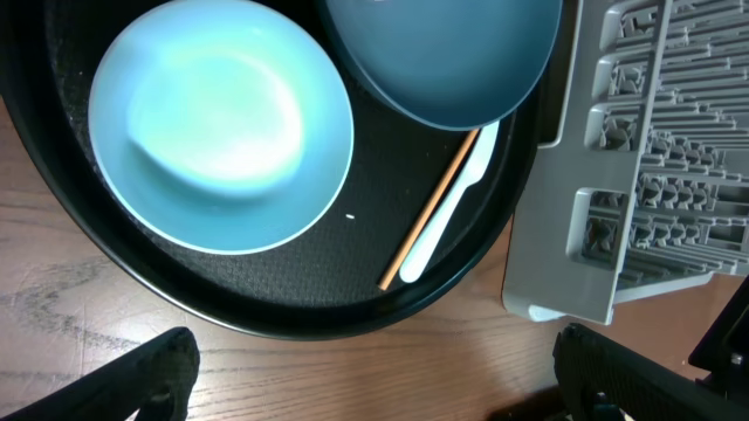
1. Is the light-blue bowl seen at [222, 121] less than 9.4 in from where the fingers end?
Yes.
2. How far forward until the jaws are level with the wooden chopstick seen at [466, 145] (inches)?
The forward offset of the wooden chopstick seen at [466, 145] from the gripper's fingertips along the gripper's pointing direction is 9.2 in.
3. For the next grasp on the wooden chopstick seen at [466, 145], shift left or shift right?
The lateral correction needed for the wooden chopstick seen at [466, 145] is to the right.
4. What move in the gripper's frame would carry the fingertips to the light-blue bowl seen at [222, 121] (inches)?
The TCP reaches the light-blue bowl seen at [222, 121] after a tool-frame translation of 3.4 in left, 0.9 in up and 5.7 in forward.
